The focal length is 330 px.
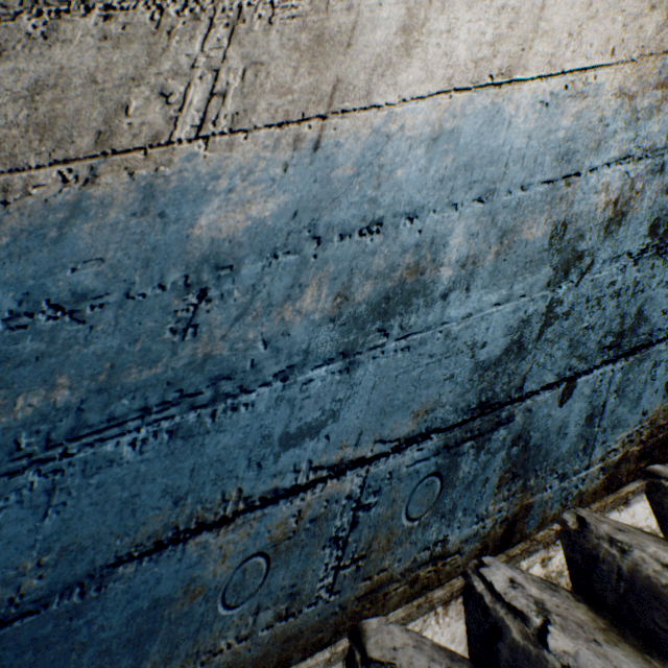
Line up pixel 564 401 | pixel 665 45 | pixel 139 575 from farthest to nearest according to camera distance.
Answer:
pixel 665 45 > pixel 564 401 > pixel 139 575

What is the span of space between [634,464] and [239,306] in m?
1.19

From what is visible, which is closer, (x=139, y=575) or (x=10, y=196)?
(x=10, y=196)

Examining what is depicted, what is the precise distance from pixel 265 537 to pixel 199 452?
24 cm

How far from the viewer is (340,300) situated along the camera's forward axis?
0.77 m

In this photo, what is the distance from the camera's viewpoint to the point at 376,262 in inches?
31.2

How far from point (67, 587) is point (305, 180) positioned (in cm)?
96

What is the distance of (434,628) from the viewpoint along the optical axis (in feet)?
2.58

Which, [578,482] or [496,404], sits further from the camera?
[578,482]

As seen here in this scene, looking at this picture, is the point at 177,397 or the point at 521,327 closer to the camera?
the point at 177,397

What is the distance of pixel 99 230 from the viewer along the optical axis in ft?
2.17

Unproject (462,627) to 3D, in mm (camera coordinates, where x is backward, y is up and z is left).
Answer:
(-787, -692, -304)

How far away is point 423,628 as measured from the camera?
79 centimetres

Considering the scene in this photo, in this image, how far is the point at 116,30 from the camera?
67 cm

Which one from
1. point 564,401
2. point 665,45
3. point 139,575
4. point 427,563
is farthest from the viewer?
point 665,45

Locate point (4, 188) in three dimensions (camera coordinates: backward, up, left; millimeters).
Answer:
(-626, 273, 618)

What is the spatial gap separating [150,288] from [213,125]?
0.37 m

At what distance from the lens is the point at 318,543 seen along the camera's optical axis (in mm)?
765

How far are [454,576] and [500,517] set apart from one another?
190 mm

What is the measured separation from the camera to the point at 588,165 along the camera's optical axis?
0.93 m

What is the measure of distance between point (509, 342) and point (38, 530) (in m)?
1.11

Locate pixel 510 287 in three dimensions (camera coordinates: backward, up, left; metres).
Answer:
(-0.88, 0.12, -0.46)

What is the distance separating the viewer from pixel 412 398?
2.68 ft
